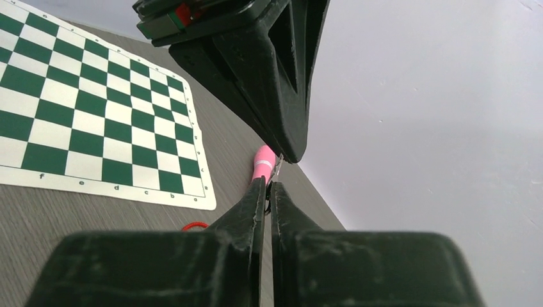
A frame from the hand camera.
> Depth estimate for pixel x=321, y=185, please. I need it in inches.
From the lens, pixel x=321, y=185 is about 29.6 in away.
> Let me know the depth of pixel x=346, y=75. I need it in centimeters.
Relative to the camera, pixel x=346, y=75 sits at a depth of 69.3 cm.
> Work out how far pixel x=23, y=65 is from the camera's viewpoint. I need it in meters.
Seen from the camera, pixel x=23, y=65 lies at a depth of 0.354 m.
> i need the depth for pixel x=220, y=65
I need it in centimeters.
From the viewpoint of this photo, pixel x=220, y=65 is 11.6 cm away.
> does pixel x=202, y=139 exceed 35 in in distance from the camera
No
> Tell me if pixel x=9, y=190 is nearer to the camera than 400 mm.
Yes
